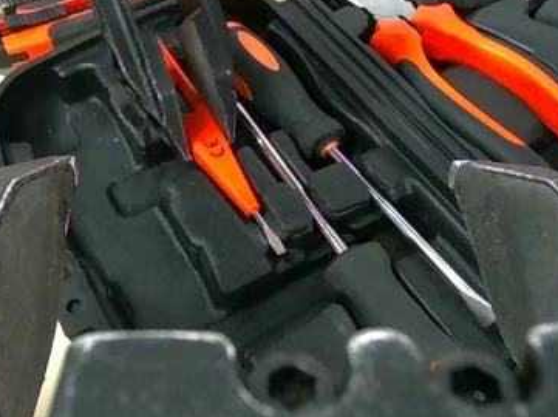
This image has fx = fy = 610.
- please estimate depth for point (470, 132)
Round it.
- Depth: 23 centimeters.
- Next: depth of point (169, 59) minus depth of point (297, 298). Round it.
- About 4 centimeters.
- Could you estimate how far point (132, 96) is from the camera? Round it.
- Its depth is about 25 centimeters.
- Can you tell if point (47, 252) is closer to the camera than point (306, 65)?
- yes
- Give the depth of point (271, 105) relative to the camera. Round it.
- Estimated at 25 centimeters.
